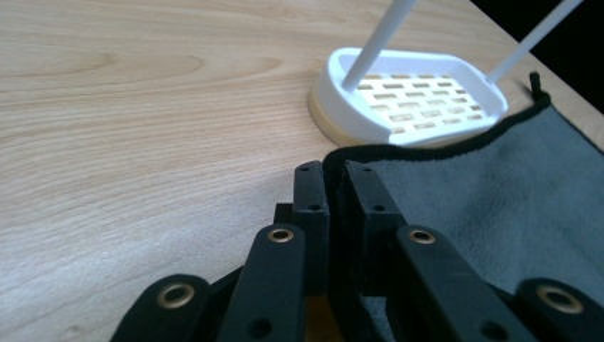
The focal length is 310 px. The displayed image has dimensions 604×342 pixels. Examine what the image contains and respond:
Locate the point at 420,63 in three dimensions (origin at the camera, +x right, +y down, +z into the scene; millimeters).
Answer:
(87, -79, 226)

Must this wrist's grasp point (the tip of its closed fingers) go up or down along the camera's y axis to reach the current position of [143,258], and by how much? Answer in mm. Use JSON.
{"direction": "down", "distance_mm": 21}

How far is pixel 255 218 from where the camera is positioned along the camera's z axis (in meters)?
0.124

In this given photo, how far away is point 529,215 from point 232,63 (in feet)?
0.665

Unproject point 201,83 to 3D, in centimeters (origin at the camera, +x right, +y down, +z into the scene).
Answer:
(-5.1, -4.5, 15.7)

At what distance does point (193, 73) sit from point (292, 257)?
0.129 m

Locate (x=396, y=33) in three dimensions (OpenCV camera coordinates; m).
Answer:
(0.092, -0.135, 0.302)

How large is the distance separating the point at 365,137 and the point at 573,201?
0.588 ft

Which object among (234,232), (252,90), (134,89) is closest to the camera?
(234,232)

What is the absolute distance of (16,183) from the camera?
0.099 m

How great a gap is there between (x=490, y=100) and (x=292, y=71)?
159 mm

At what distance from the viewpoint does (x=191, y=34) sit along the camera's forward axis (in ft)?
0.581

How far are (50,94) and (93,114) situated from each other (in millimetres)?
18

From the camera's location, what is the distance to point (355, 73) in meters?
0.148

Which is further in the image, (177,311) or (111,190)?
(111,190)

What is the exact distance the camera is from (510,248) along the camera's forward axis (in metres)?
0.167

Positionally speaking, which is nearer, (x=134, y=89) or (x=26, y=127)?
(x=26, y=127)

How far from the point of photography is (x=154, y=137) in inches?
5.05

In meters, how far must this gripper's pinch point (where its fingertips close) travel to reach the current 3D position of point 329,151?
0.054

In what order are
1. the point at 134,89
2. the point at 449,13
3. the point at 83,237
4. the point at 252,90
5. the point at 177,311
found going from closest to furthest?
the point at 177,311
the point at 83,237
the point at 134,89
the point at 252,90
the point at 449,13

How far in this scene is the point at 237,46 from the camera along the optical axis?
0.614 ft

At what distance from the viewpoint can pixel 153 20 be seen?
17.2 cm

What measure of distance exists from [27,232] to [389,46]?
0.278 metres

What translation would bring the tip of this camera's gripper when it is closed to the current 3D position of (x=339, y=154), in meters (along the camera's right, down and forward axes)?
(0.009, -0.016, 0.043)

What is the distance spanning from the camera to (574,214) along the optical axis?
21.2 centimetres

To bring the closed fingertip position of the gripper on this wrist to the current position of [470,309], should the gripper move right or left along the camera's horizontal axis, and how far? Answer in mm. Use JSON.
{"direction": "right", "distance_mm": 17}

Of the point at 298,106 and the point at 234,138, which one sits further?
the point at 298,106
